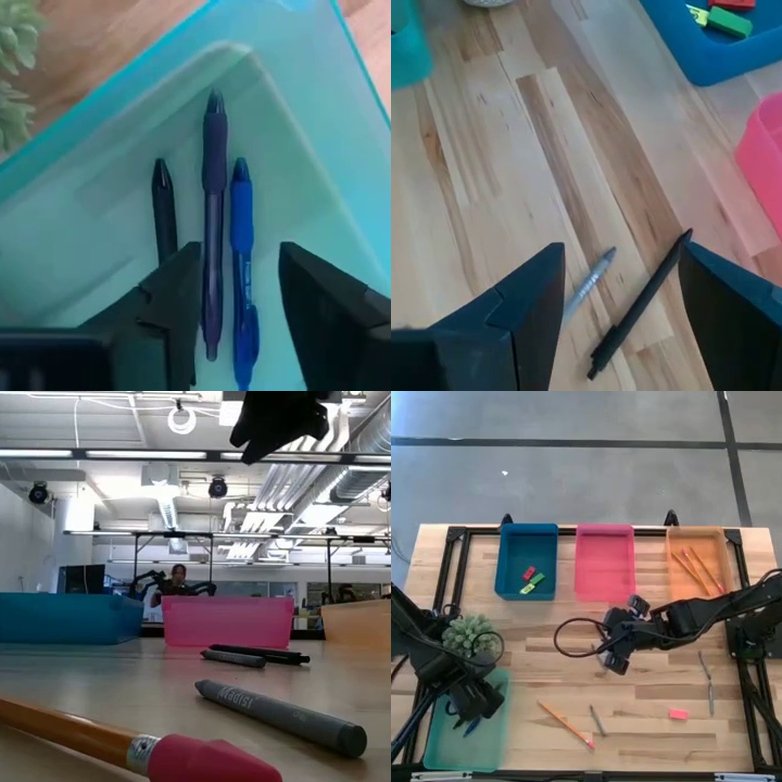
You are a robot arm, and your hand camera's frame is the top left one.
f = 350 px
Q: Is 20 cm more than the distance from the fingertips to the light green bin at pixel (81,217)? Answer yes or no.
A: yes
